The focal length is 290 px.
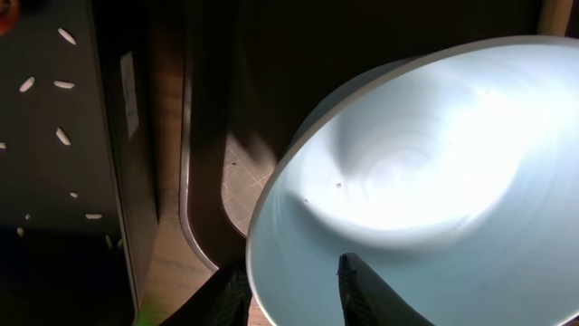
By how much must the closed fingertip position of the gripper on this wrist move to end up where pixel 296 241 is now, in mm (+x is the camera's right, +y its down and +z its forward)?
(3, -2, 24)

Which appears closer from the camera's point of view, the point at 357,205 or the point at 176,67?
the point at 176,67

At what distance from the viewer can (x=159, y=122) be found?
0.112m

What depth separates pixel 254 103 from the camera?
4.27 inches

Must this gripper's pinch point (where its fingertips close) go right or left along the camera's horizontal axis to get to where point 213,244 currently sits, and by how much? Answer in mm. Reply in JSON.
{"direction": "left", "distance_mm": 34}

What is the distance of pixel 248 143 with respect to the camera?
0.116 metres

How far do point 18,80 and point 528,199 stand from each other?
0.196 meters

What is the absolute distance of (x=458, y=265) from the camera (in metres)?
0.134

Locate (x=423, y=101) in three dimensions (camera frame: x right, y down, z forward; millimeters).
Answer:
(47, -22, 105)

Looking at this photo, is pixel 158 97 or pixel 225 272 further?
pixel 158 97

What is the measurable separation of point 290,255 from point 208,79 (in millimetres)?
72

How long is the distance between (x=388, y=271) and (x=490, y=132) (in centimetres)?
7.5

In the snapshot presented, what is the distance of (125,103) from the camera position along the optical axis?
3.24 inches

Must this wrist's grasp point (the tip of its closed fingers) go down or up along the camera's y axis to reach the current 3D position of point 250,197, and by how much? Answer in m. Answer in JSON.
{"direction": "up", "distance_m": 0.019}

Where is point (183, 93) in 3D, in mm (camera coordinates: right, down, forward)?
(-39, -25, 105)

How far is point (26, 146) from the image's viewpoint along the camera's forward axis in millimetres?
111

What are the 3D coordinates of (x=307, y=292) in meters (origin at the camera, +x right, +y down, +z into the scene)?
(0.006, 0.051, 0.116)

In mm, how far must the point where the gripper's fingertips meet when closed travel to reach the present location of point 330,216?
40

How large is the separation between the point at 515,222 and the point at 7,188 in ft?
0.695

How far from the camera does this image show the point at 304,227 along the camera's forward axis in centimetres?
12.3

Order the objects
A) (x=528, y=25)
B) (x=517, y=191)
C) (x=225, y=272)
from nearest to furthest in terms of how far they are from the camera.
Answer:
(x=225, y=272) < (x=528, y=25) < (x=517, y=191)

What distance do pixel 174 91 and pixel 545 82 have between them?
122 millimetres

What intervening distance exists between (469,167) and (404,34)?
2.46 inches

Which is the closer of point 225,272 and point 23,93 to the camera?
point 225,272

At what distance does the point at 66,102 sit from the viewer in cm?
10.4

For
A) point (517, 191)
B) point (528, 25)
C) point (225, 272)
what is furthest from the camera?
point (517, 191)

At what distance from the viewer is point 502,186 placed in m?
0.124
